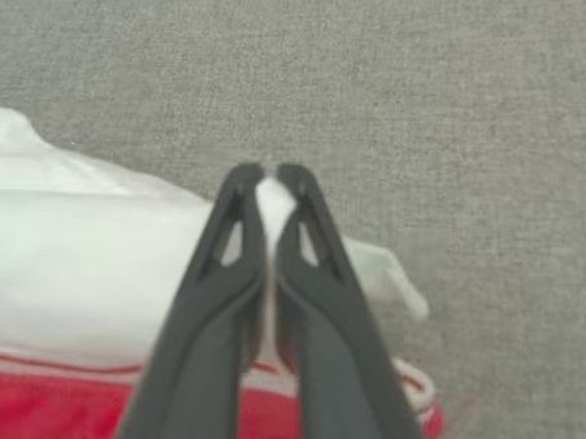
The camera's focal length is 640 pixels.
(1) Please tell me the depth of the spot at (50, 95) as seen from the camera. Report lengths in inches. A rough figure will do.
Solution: 9
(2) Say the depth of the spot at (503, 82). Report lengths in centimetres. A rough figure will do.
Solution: 20
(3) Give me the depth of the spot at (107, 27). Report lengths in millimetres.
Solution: 240
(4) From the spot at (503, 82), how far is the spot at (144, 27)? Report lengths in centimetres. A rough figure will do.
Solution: 13
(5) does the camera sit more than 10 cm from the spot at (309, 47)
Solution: Yes.
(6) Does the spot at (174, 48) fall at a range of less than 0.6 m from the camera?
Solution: Yes.
